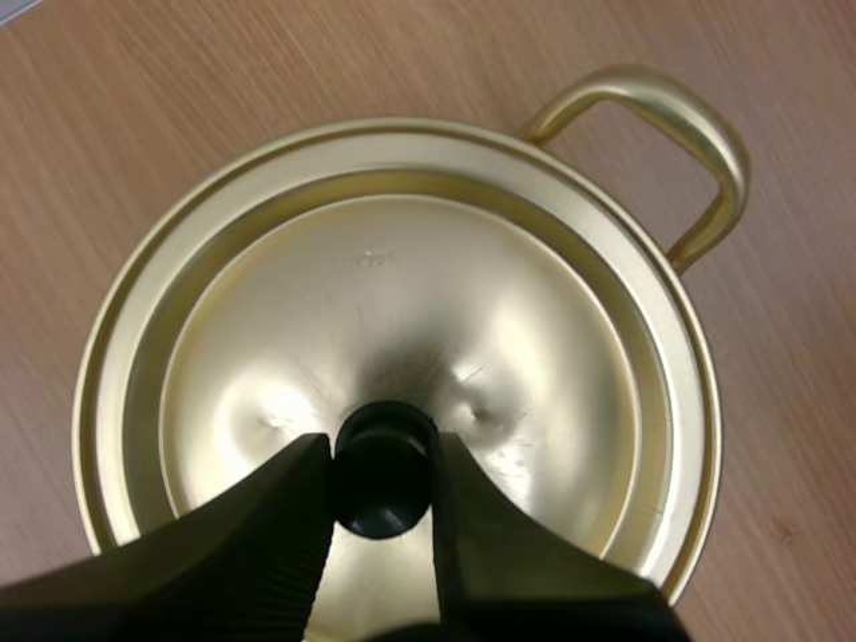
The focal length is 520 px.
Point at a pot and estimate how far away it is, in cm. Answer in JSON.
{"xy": [425, 264], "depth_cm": 14.0}
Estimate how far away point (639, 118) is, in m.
0.20
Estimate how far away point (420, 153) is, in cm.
13.3
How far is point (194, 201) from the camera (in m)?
0.14
